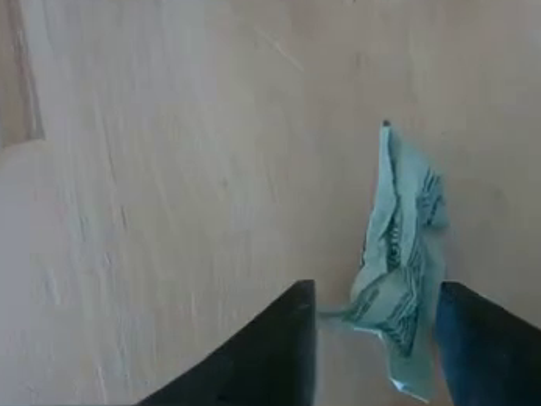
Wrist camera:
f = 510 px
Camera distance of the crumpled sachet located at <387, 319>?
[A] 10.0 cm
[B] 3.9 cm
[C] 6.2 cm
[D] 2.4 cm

A

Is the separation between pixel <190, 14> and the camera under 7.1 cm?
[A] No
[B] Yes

A

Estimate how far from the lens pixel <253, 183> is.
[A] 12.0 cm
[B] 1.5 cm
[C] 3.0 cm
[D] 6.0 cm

A

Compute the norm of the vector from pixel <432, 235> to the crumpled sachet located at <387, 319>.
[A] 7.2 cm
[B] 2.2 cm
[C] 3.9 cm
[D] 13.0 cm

B

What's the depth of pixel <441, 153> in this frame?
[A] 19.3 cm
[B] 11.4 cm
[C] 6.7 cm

B

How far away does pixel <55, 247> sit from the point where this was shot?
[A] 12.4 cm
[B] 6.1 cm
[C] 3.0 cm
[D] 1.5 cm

A

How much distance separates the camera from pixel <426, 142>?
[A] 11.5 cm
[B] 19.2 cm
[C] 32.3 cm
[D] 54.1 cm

A

